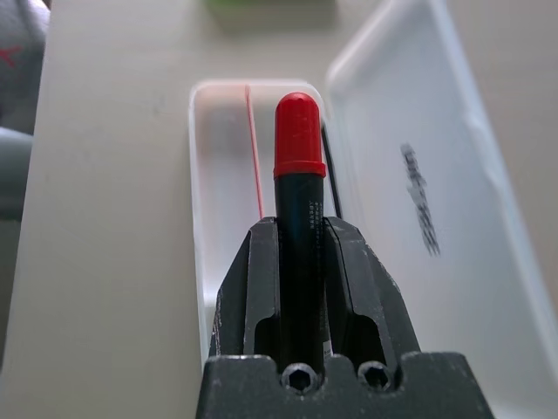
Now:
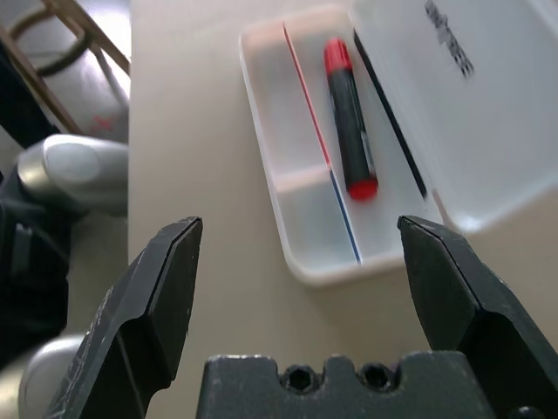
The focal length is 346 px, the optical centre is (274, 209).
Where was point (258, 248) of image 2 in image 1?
[177, 361]
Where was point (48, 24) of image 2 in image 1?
out of view
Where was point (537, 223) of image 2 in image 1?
hidden
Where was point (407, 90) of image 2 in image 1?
[365, 213]
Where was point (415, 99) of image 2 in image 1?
[371, 229]
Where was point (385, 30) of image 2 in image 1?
[356, 136]
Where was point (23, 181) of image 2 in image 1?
out of view
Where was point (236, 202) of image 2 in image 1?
[159, 299]
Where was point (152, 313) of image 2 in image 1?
on the gripper
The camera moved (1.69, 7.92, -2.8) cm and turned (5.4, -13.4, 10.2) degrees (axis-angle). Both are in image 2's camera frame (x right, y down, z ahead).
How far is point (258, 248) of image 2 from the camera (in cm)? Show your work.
Match in image 1: (177, 361)
Lens distortion: small
With the camera's turn undone = (177, 361) rotated by (-5.4, 13.4, -10.2) degrees = (289, 405)
Shift in y = 405 - 248 = 157 px
Pixels from centre = 405 - 209 = 196 px
Depth = (focal length × move down - pixels from centre × move ahead) / shift = (346 × 7.92 - 196 × (-2.8)) / 157 = (2740.32 - (-548.8)) / 157 = 3289.12 / 157 = 20.9 cm
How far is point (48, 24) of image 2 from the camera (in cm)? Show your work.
Match in image 1: out of view, so can't triangulate
Estimated depth ≈ 139.3 cm
